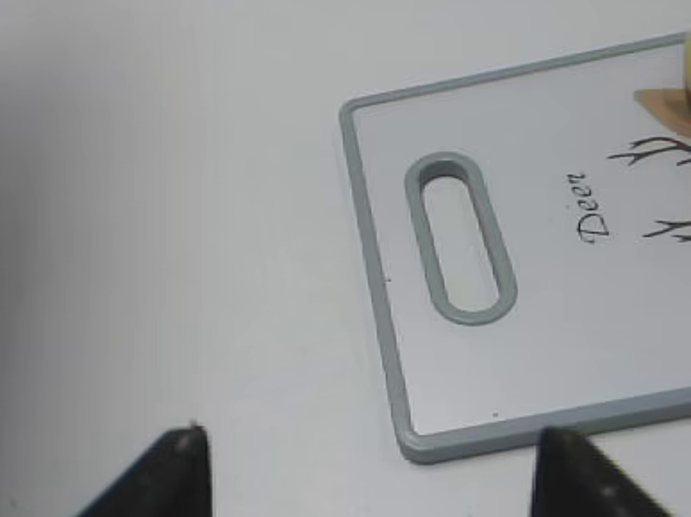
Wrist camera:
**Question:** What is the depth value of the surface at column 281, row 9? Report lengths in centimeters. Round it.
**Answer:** 58 cm.

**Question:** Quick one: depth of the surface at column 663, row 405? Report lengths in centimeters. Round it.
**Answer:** 35 cm.

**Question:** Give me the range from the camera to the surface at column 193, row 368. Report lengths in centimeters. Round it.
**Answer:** 40 cm.

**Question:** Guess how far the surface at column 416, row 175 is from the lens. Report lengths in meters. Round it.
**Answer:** 0.46 m.

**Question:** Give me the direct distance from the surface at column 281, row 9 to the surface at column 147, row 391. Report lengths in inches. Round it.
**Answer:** 11 in.

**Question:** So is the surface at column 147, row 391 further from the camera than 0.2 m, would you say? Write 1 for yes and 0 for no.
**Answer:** 1

